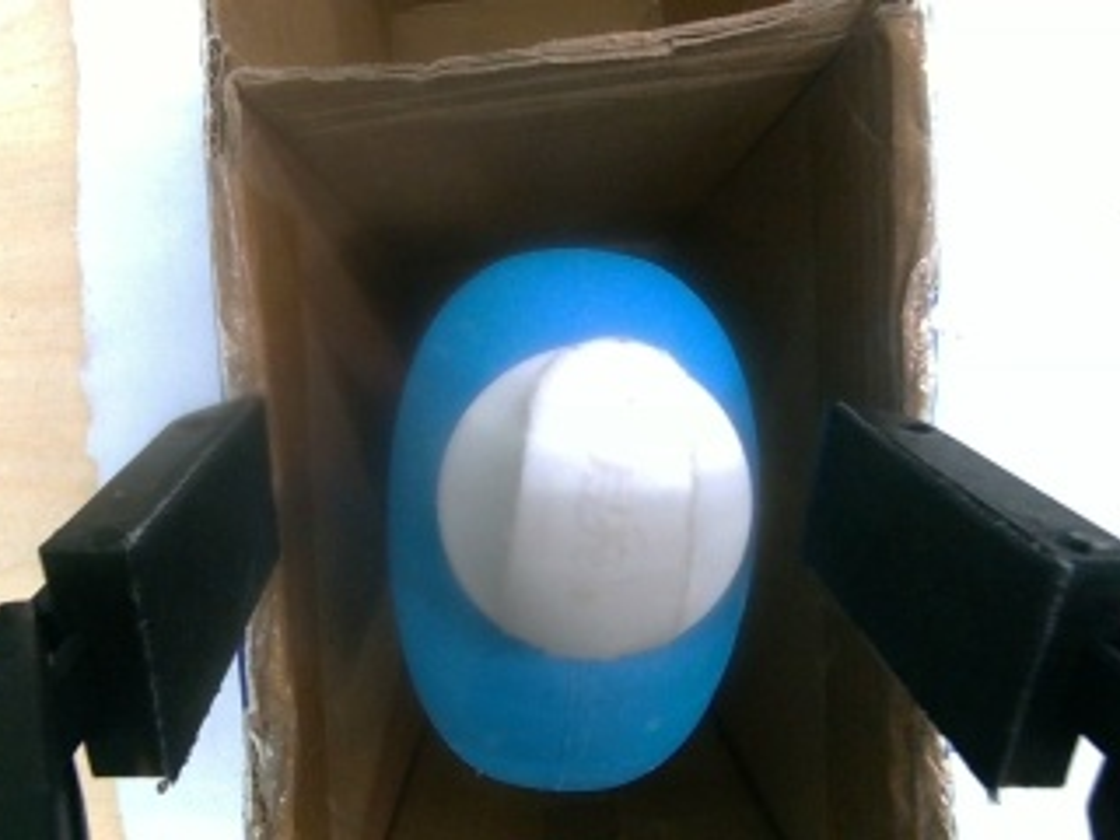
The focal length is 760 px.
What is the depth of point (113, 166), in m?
0.291
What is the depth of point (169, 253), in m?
0.288
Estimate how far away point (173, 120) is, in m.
0.288
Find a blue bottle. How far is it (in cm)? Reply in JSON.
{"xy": [572, 698], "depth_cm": 10.6}
